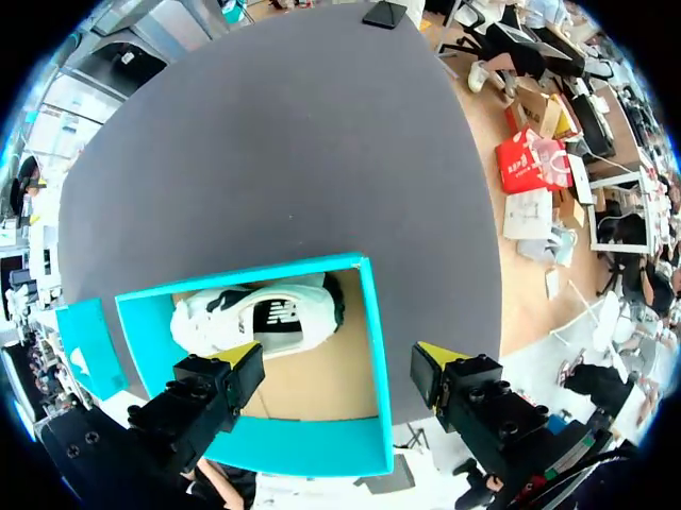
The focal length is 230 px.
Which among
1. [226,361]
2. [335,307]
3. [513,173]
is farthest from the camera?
[513,173]

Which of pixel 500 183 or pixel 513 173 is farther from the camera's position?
pixel 500 183

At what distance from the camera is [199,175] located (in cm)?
33.1

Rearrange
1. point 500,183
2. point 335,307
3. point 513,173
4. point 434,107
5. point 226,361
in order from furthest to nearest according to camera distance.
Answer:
point 500,183
point 513,173
point 434,107
point 335,307
point 226,361

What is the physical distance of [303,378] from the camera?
1.098 feet

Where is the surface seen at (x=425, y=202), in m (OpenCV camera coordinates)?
(0.129, -0.086, 0.312)

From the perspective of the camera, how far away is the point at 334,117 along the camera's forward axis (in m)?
0.311

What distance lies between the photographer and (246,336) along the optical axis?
0.227 m

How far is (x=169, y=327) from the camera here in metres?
0.320

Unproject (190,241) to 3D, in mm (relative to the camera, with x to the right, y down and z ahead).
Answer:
(-264, -33, 340)

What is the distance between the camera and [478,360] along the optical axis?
0.233 feet

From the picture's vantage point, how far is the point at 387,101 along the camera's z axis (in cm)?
30.4

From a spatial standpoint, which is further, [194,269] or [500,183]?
[500,183]

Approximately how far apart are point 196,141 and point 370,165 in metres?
0.336

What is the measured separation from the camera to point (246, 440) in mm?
278

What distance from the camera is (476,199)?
1.005ft

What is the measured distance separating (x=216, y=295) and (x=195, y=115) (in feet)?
1.241

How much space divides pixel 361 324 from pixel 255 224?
22.1cm

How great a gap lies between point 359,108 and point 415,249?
0.245 m

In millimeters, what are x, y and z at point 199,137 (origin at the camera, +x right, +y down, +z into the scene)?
(-270, -238, 327)

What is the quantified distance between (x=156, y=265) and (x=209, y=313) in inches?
8.95

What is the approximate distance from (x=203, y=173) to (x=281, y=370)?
14.58 inches

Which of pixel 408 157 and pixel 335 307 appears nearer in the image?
pixel 335 307
